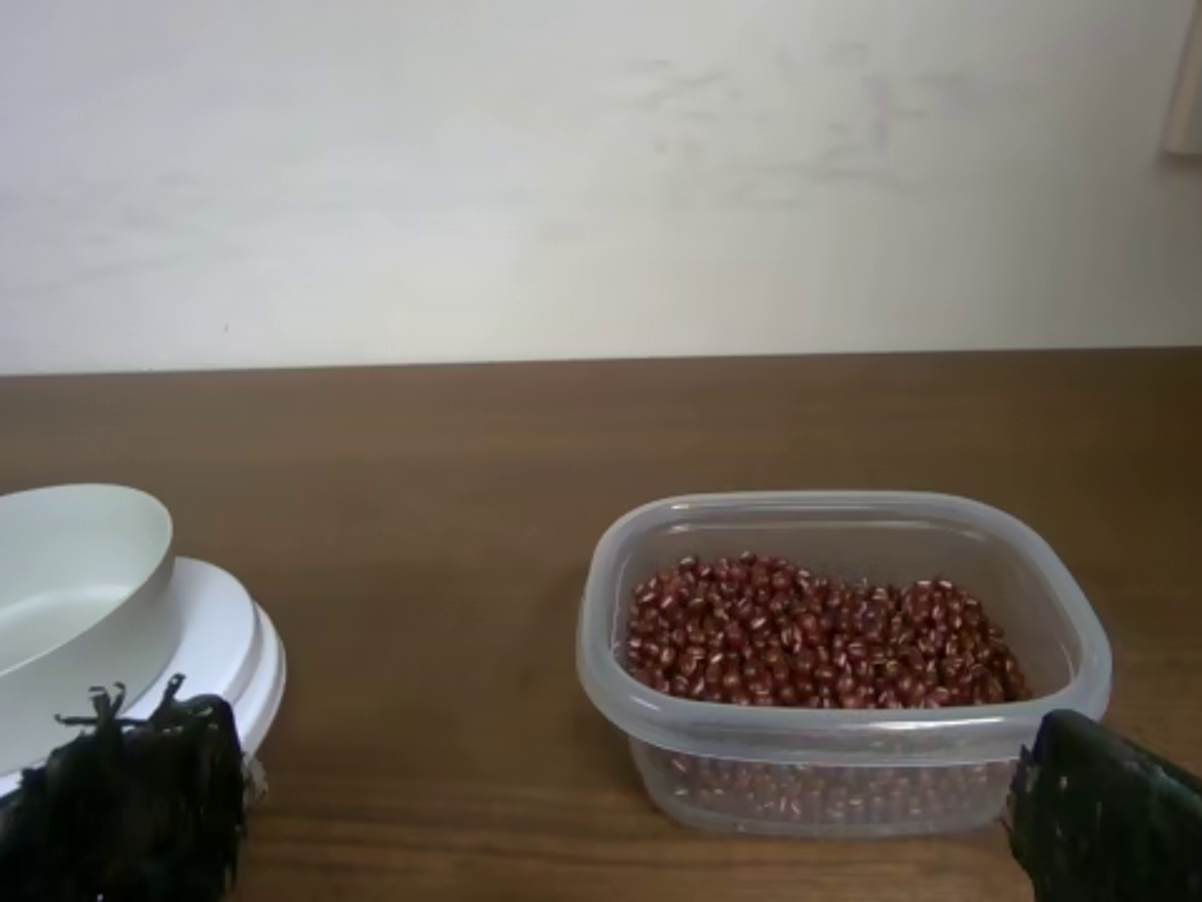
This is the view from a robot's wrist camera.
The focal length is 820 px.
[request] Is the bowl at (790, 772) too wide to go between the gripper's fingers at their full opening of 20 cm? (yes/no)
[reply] No.
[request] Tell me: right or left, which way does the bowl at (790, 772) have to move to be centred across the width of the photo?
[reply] Left.
